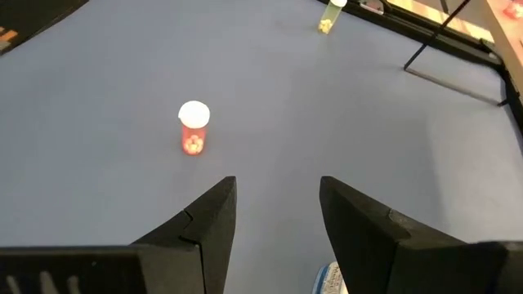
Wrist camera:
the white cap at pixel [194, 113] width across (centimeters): 2.8
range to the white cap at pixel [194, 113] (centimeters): 24.4
